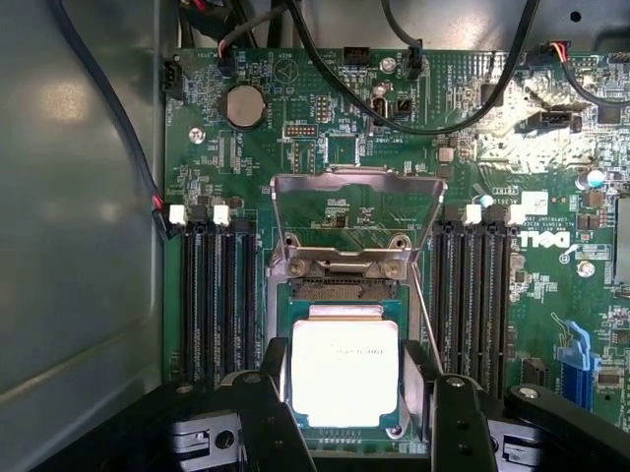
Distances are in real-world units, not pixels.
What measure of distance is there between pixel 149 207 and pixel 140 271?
0.102 ft

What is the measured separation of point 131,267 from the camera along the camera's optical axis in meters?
0.170

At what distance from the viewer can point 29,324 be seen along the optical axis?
0.361 feet

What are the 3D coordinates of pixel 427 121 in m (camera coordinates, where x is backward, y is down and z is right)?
(-0.192, -0.059, 0.056)

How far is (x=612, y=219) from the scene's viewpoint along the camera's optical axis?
0.192 meters

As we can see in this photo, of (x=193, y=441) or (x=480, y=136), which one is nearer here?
(x=193, y=441)

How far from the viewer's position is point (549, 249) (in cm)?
19.3

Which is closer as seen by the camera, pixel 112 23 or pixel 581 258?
pixel 112 23

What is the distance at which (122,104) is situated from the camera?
160 mm

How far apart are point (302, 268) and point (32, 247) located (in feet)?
0.357

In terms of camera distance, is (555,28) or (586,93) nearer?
(586,93)

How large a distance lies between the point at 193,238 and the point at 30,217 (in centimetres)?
8.5

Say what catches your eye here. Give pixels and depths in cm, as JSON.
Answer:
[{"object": "open socket", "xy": [347, 288], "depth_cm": 19.0}, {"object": "board", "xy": [325, 148], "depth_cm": 19.4}]

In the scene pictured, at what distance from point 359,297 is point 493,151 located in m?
0.099

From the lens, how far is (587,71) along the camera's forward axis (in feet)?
0.624

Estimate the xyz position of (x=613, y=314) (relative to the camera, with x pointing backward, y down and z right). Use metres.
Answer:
(-0.194, 0.037, 0.151)

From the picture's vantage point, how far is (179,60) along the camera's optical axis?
19.5 cm

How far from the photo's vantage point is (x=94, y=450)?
0.075 meters
